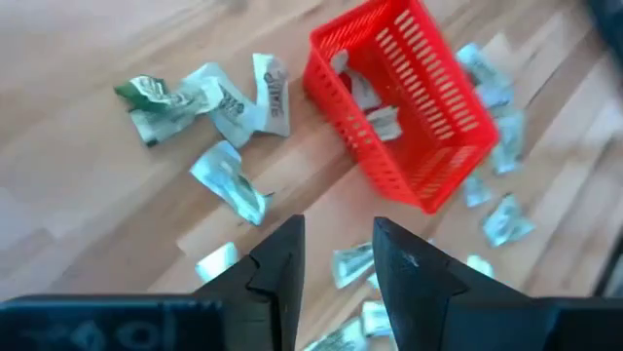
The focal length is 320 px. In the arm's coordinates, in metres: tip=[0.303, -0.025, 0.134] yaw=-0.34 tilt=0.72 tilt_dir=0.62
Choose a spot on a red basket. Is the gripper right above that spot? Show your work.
Red basket: pixel (416, 166)
Where the gripper would land: (245, 241)
Gap right in the picture ≈ 0.154 m
Gap up in the picture ≈ 0.071 m
Picture right, in the arm's axes = (cos(yaw), sin(yaw)) = (cos(-0.34), sin(-0.34)) = (0.943, -0.333)
Picture up, in the arm's axes = (-sin(yaw), cos(yaw)) = (0.333, 0.943)
Move = gap right × picture right + gap up × picture up = 0.154 × (0.943, -0.333) + 0.071 × (0.333, 0.943) = (0.169, 0.016) m
Target = tip + move = (0.303, -0.025) + (0.169, 0.016) = (0.472, -0.009) m
Distance to move = √(0.169² + 0.016²) = 0.170 m
Lined up (within 0.02 m)? 0.170 ≥ 0.02, so no
